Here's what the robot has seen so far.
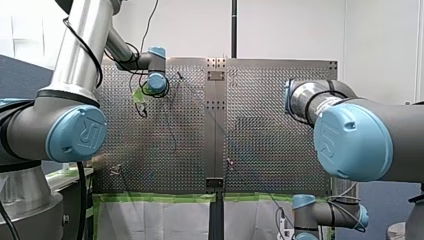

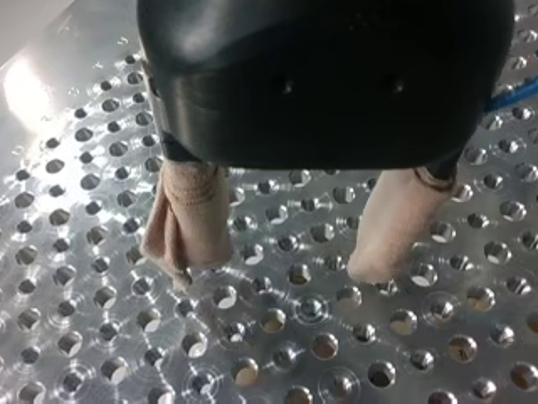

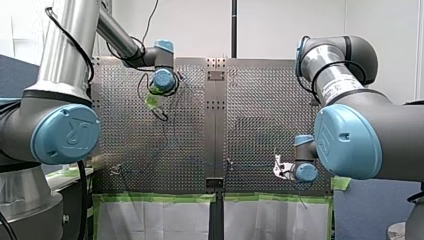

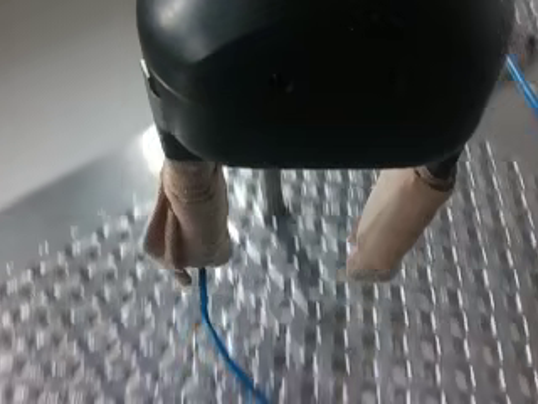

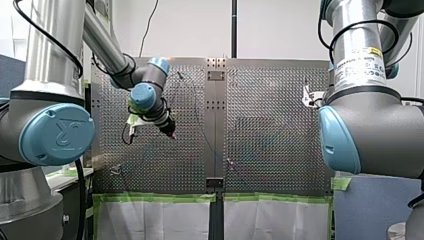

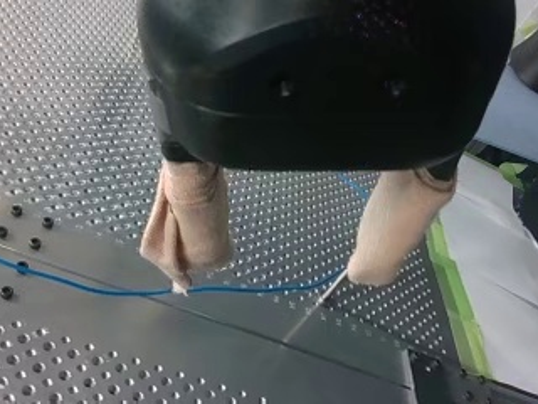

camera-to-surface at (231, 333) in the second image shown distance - 178mm
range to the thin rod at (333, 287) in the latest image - 581mm
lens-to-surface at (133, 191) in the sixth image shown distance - 580mm
